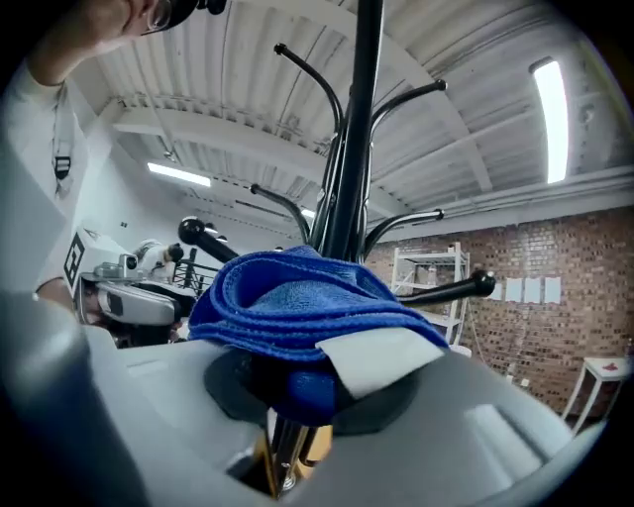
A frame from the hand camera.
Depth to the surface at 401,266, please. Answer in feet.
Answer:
Roughly 8.0 feet
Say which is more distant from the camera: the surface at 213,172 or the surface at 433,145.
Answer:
The surface at 213,172
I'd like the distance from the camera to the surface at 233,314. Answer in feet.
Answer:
Roughly 0.2 feet
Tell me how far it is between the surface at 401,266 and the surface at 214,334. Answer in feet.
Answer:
Roughly 9.4 feet
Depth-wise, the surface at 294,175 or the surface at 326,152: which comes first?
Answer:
The surface at 326,152
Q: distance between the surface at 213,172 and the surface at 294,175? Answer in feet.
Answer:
Roughly 5.5 feet
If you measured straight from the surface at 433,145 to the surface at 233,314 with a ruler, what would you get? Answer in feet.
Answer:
Roughly 6.6 feet
